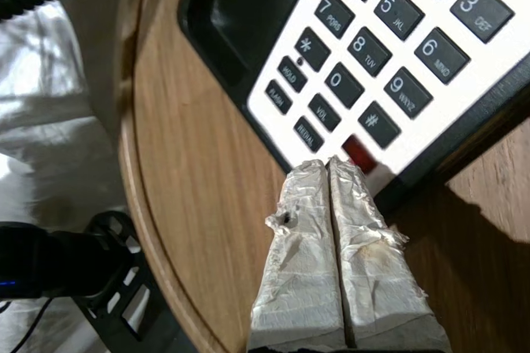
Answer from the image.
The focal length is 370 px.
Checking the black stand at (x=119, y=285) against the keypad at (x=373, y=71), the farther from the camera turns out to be the black stand.
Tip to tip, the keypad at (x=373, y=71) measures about 1.5cm.
